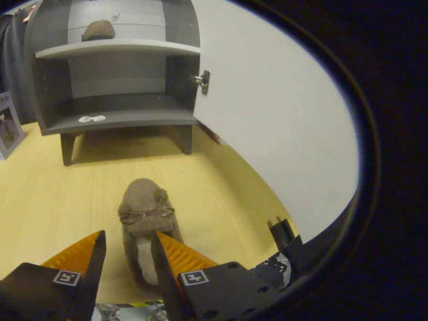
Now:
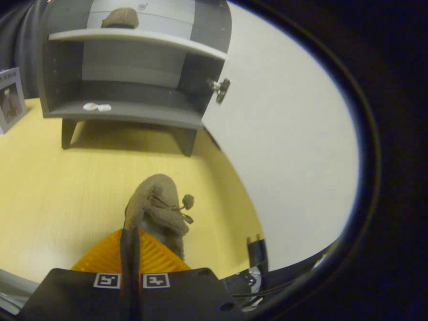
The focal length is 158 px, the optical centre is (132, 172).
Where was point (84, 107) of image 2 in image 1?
[80, 120]
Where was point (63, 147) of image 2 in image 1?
[65, 164]
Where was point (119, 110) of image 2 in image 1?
[113, 118]
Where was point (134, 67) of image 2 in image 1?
[120, 79]
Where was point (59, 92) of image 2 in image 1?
[53, 109]
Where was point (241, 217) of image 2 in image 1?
[255, 203]
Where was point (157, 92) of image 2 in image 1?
[146, 99]
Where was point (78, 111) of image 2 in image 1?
[74, 124]
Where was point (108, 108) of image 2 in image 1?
[103, 118]
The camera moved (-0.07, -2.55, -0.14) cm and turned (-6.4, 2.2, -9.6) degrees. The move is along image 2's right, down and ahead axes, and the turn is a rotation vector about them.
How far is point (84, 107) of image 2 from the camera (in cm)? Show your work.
In image 1: (80, 120)
Lens distortion: too large to triangulate
Estimated depth ≈ 29.1 cm
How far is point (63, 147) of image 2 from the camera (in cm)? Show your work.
In image 1: (65, 164)
Lens distortion: too large to triangulate
Estimated depth ≈ 37.2 cm
